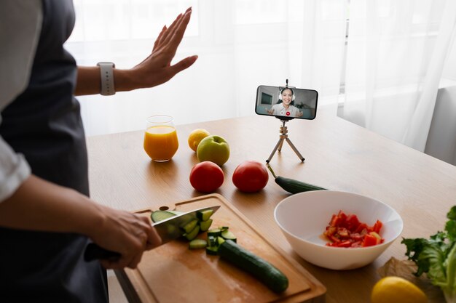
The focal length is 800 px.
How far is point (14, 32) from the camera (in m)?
1.16
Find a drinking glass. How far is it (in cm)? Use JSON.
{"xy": [160, 138], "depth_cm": 192.7}
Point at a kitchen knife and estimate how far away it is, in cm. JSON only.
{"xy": [161, 227], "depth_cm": 146.0}
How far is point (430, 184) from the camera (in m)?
1.81
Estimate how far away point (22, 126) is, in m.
1.26
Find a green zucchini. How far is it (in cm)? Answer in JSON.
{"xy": [253, 266], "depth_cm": 141.8}
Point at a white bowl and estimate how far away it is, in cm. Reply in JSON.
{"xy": [317, 216], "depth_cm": 160.1}
